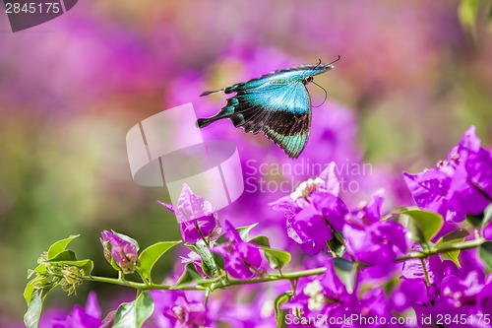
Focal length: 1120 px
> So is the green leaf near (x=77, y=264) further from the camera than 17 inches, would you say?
yes
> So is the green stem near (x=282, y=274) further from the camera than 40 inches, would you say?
no
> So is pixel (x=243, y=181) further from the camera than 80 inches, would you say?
no
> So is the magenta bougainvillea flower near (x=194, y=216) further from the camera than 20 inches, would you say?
yes
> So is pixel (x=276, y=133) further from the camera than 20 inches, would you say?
yes
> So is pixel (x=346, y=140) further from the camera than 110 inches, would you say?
no
